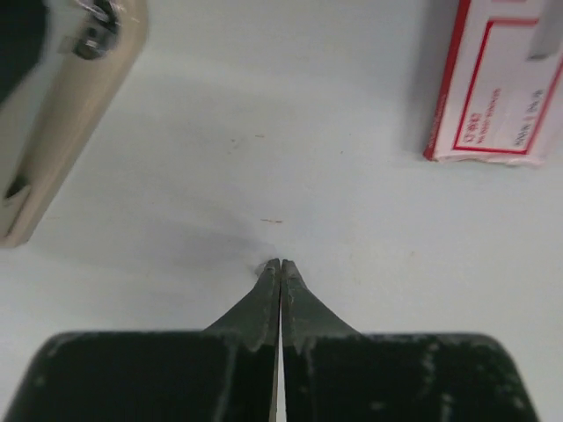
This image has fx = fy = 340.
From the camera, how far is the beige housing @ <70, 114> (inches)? Its depth is about 5.5 in.
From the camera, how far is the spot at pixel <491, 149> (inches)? Its depth is about 4.6 in.
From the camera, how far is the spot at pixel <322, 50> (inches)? Its depth is about 4.7 in.
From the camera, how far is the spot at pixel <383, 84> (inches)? Its depth is about 4.8 in.
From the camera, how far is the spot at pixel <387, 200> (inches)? Its depth is about 5.6 in.
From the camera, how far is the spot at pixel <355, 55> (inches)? Its depth is about 4.7 in.
